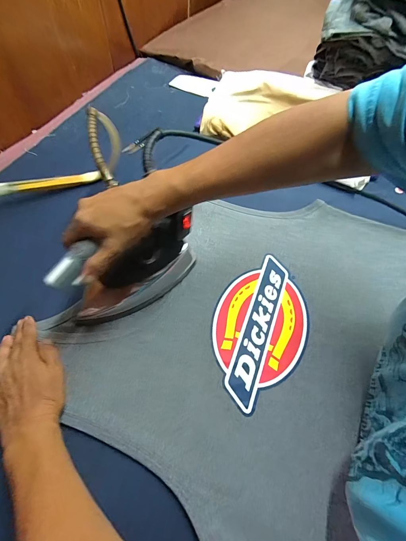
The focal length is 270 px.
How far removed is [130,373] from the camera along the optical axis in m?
0.353

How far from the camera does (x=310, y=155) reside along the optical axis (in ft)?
0.816

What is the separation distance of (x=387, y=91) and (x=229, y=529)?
0.425 m

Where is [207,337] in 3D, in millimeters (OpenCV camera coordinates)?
(7, 95, 381)

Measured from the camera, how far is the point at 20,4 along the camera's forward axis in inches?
18.53

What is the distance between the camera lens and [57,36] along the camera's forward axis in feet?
1.813

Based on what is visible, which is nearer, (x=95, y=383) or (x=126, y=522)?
(x=126, y=522)

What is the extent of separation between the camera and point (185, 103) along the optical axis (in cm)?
66.2

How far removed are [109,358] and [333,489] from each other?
0.308 meters

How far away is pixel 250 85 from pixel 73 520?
787 mm

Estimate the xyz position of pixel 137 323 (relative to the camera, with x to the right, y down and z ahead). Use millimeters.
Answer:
(-94, 77, 385)

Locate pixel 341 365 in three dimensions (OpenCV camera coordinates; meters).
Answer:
(0.192, 0.132, 0.373)

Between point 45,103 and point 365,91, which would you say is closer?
point 365,91

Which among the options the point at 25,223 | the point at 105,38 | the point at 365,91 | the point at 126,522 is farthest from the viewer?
the point at 105,38

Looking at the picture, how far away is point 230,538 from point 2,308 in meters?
0.461

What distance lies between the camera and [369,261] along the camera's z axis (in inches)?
18.17

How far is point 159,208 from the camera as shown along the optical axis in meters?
0.275

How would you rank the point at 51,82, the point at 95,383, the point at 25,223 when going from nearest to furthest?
the point at 95,383, the point at 25,223, the point at 51,82

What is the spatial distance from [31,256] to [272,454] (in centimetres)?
49.7

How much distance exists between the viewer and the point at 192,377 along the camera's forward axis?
357 mm

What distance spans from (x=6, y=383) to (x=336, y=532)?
395mm

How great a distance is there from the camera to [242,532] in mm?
279

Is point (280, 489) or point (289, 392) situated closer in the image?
point (280, 489)
